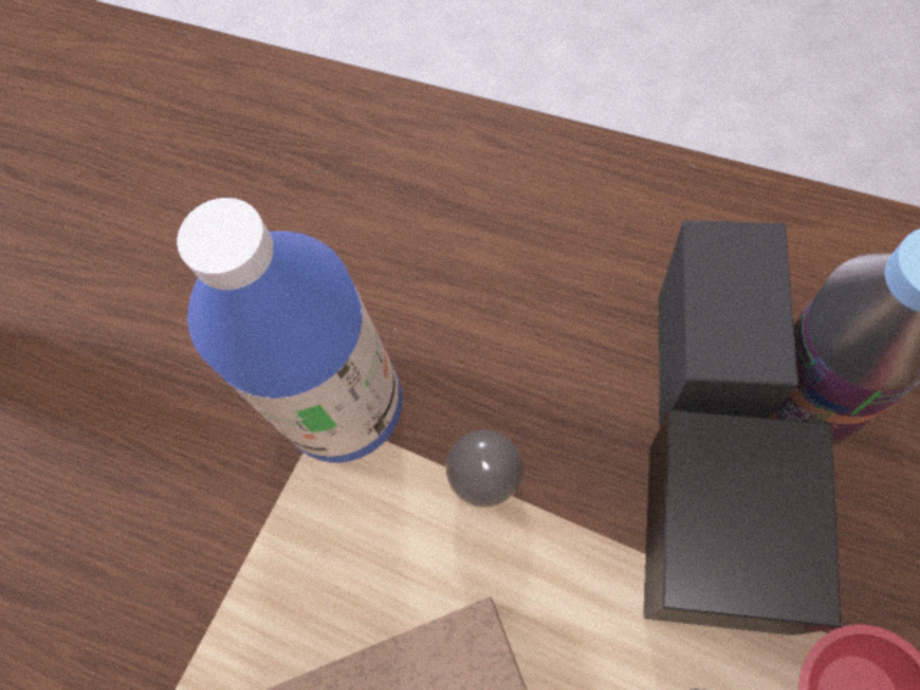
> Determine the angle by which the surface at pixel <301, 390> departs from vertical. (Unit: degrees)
0 degrees.
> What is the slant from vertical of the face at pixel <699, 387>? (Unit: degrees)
1 degree.
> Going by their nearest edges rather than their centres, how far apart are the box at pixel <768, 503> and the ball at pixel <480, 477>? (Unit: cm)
6.6 centimeters.
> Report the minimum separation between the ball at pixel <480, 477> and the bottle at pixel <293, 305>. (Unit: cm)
3.8 centimeters.
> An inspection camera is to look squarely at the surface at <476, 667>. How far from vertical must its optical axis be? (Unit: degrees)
0 degrees.
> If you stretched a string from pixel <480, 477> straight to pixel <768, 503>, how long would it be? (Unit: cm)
13.4 centimeters.
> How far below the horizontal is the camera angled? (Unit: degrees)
67 degrees.
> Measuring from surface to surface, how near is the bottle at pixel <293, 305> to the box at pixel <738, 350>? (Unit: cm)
14.2 centimeters.
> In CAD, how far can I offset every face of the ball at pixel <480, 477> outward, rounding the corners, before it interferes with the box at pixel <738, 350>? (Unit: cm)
7.7 centimeters.
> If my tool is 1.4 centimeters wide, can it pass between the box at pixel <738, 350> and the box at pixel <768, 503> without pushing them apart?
No.
